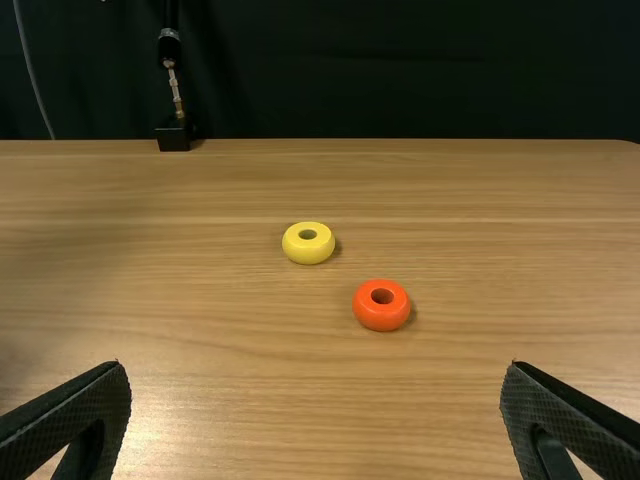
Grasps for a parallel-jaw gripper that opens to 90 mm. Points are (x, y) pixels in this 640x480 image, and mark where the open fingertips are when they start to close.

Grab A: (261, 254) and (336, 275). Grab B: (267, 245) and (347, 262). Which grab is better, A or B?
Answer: B

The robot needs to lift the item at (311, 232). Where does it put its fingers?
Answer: [[271, 250], [344, 248]]

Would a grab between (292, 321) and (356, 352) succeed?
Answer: No

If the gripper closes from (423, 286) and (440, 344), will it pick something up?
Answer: No

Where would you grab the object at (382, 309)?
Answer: [[339, 305], [422, 318]]

